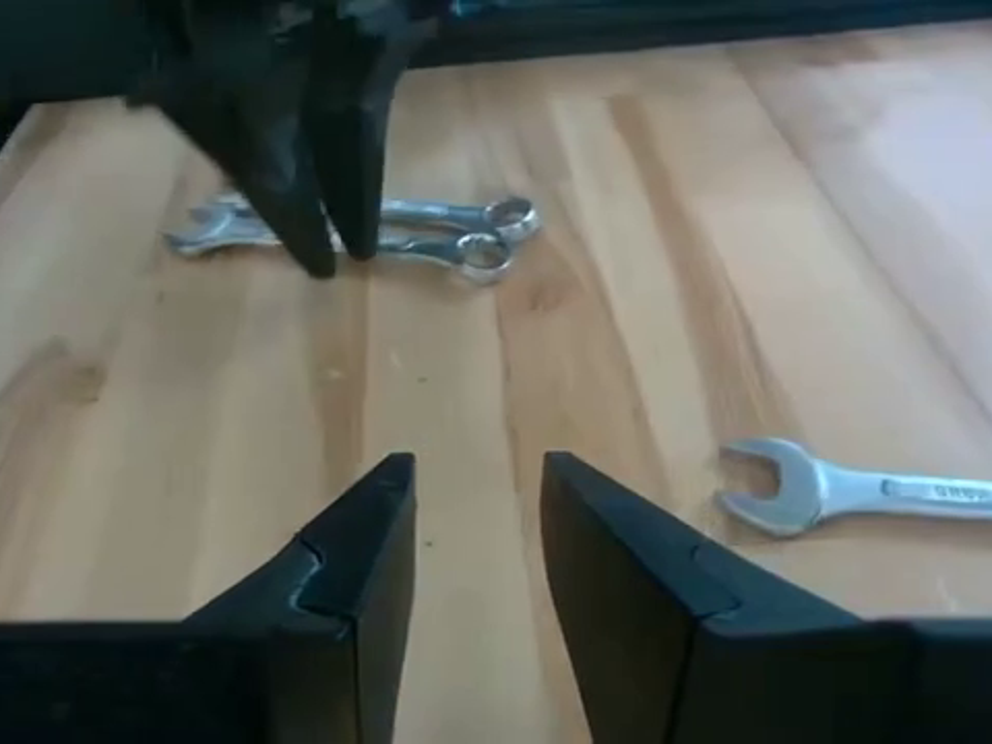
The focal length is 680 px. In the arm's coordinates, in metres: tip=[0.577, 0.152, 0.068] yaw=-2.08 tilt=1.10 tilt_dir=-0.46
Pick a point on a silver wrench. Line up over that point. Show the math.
Silver wrench: at (507, 218)
Going straight down, the gripper lands at: (510, 643)
Gap right in the picture ≈ 0.011 m
Gap up in the picture ≈ 0.162 m
Picture right, in the arm's axes = (cos(yaw), sin(yaw)) = (cos(-2.08), sin(-2.08)) = (-0.487, -0.873)
Picture up, in the arm's axes = (-sin(yaw), cos(yaw)) = (0.873, -0.487)
Move = gap right × picture right + gap up × picture up = 0.011 × (-0.487, -0.873) + 0.162 × (0.873, -0.487) = (0.136, -0.088) m
Target = tip + move = (0.577, 0.152) + (0.136, -0.088) = (0.713, 0.064) m
Length of the move = √(0.136² + (-0.088)²) = 0.162 m
Lined up before moving (within 0.02 m)? 0.162 ≥ 0.02, so no
